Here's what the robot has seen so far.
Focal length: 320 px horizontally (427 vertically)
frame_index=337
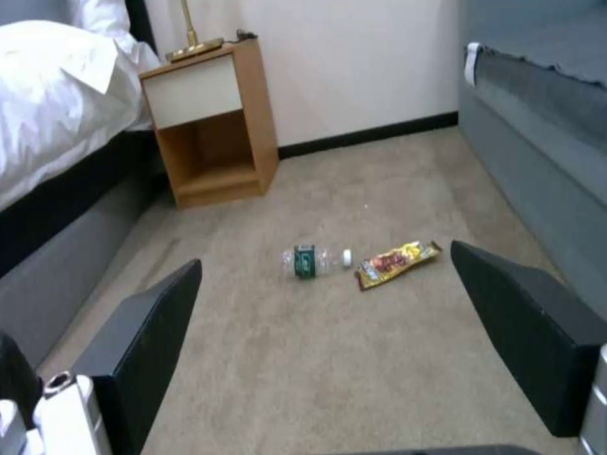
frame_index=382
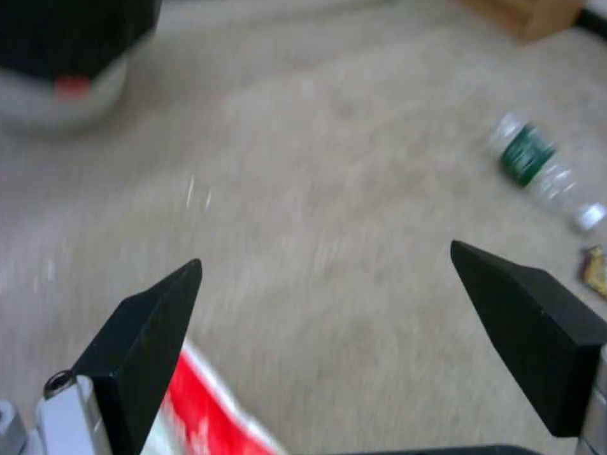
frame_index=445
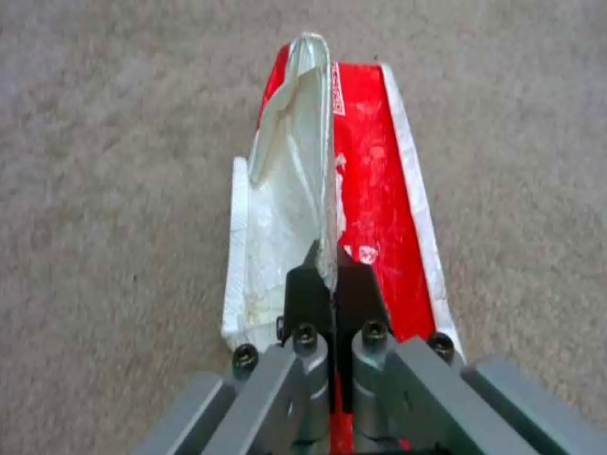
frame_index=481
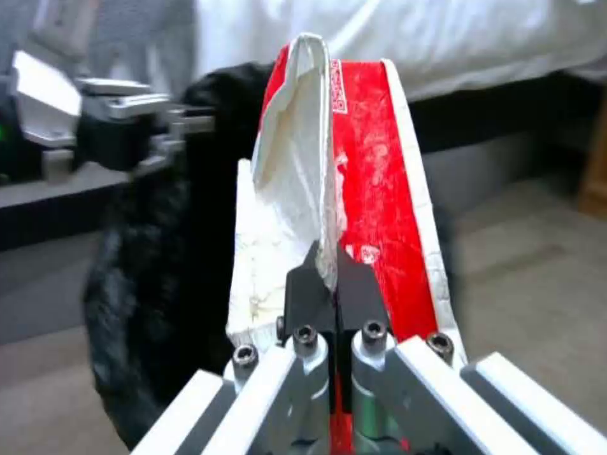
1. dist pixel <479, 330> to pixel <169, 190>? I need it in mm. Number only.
613
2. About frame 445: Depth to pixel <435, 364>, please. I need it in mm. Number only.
72
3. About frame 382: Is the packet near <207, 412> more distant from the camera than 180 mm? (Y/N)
Y
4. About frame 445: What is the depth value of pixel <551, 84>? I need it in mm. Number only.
240
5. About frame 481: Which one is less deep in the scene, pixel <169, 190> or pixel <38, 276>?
pixel <169, 190>
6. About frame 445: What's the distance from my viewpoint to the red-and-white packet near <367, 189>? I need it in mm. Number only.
160
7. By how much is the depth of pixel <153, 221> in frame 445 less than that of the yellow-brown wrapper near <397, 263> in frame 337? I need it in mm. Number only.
622
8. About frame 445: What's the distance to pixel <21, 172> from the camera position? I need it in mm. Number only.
147
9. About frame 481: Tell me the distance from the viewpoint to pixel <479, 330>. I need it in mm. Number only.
620
